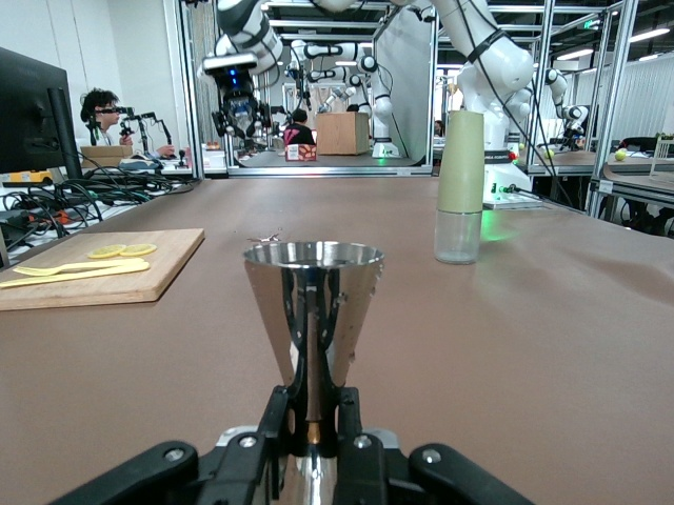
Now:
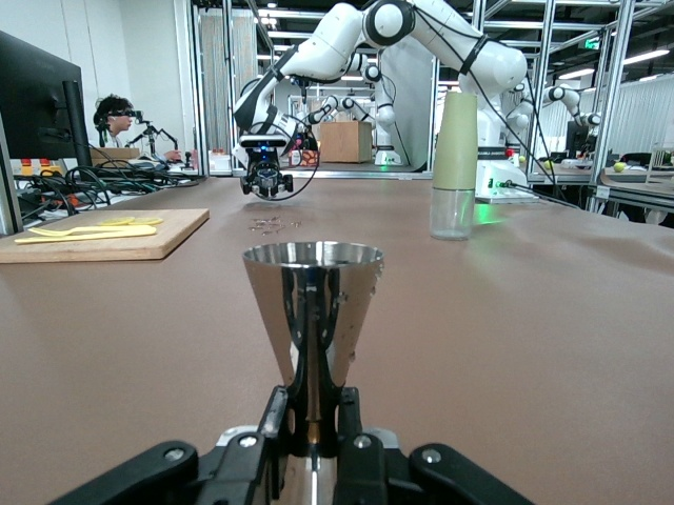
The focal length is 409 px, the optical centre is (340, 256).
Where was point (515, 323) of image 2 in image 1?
[533, 389]
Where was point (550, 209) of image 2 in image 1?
[554, 216]
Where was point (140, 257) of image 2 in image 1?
[133, 300]
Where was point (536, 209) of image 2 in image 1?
[541, 217]
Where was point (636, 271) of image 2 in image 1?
[654, 306]
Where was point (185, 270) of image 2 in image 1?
[180, 317]
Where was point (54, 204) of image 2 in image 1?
[43, 225]
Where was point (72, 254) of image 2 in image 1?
[60, 299]
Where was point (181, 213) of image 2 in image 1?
[175, 235]
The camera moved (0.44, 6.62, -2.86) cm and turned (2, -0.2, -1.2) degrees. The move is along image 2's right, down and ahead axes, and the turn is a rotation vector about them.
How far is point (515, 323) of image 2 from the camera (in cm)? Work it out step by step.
Match in image 1: (533, 389)
Lens distortion: small
Without the rotation = (533, 389) rotated by (-2, 0.2, 1.2) degrees = (534, 409)
Disparity in y = 409 - 323 = 86 px
Pixels from centre = 409 - 256 = 153 px
Depth = (focal length * move down - pixels from centre * move ahead) / disparity = (409 * 6.62 - 153 * (-2.86)) / 86 = (2707.58 - (-437.58)) / 86 = 3145.16 / 86 = 36.6 cm
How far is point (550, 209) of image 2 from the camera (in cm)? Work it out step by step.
Match in image 1: (554, 216)
Lens distortion: small
Without the rotation = (554, 216) rotated by (-2, 0.2, 1.2) degrees = (556, 235)
Disparity in y = 235 - 209 = 26 px
Pixels from centre = 235 - 256 = -21 px
Depth = (focal length * move down - pixels from centre * move ahead) / disparity = (409 * 6.62 - (-21) * (-2.86)) / 26 = (2707.58 - 60.06) / 26 = 2647.52 / 26 = 101.8 cm
